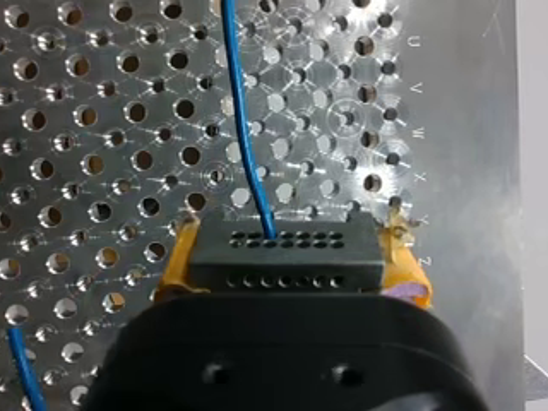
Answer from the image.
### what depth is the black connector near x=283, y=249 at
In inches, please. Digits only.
4.4

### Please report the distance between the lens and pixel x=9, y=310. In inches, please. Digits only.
8.7

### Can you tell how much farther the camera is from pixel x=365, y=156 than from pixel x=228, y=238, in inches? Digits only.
4.6

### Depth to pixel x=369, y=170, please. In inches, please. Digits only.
9.2

